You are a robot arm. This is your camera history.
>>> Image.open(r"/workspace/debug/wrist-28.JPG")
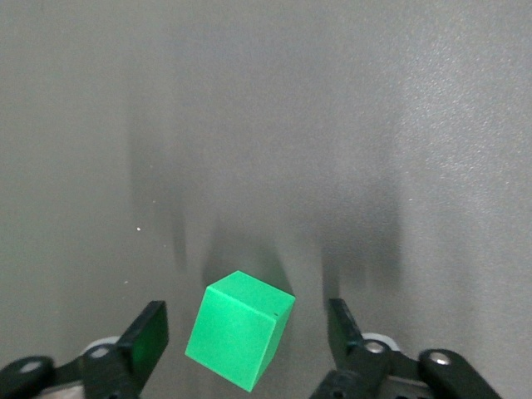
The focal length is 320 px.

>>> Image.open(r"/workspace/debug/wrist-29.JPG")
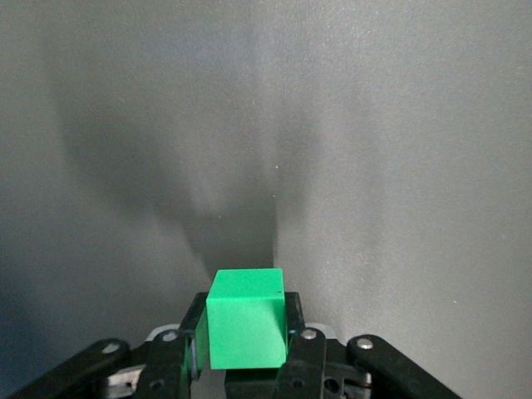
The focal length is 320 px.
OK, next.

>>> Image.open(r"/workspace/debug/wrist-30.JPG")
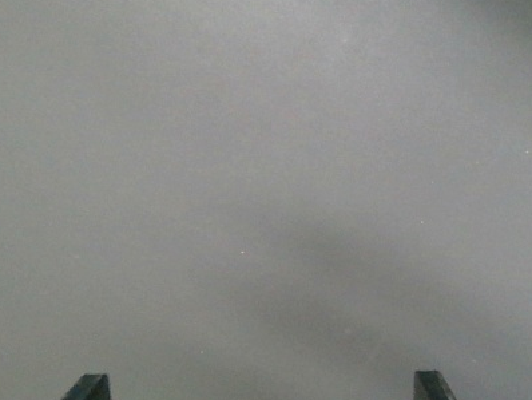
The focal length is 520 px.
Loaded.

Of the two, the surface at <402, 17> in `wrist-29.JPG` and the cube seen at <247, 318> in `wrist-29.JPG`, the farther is the surface at <402, 17> in `wrist-29.JPG`.
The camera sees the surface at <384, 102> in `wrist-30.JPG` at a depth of 56.3 centimetres.
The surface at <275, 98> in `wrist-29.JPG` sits 17.4 centimetres from the camera.
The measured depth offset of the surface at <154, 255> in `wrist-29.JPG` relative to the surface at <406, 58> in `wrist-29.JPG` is 2.9 centimetres.
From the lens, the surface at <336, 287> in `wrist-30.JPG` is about 61.5 centimetres away.
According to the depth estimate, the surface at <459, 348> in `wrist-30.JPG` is 60.8 centimetres from the camera.
